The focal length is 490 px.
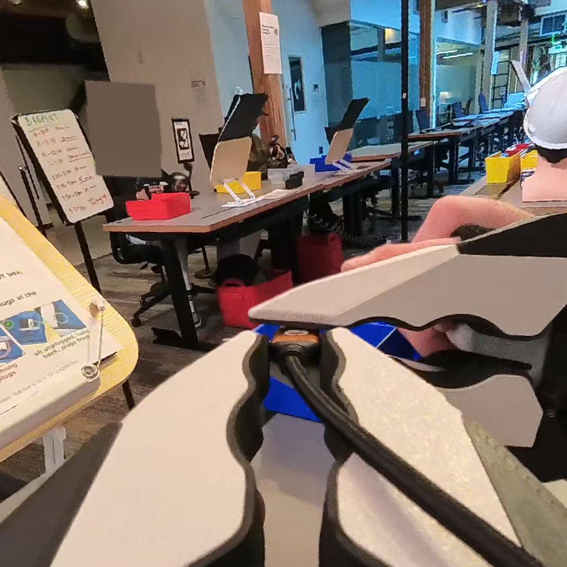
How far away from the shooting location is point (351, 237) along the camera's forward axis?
4277 millimetres

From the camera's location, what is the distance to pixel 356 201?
4583 mm

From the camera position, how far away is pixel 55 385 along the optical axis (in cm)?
34.4

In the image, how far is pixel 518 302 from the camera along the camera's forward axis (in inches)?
6.01

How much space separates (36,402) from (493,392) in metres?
0.297

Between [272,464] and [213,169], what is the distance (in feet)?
7.941

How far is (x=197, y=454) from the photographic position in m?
0.081

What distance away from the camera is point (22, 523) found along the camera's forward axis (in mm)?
68

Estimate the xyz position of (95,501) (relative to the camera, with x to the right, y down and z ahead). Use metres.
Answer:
(-0.030, 0.035, 0.072)

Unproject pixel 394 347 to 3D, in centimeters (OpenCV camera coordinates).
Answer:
(14.1, 8.7, 61.1)

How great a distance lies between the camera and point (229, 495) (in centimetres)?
7.3

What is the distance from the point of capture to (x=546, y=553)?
0.062m
